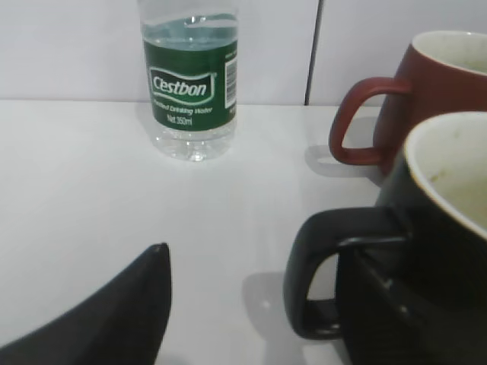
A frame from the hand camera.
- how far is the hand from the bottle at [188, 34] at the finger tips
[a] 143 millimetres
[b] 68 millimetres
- [a]
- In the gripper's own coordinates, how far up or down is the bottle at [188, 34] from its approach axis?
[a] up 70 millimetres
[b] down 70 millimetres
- [a]
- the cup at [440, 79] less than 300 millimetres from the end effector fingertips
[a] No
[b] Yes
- [b]
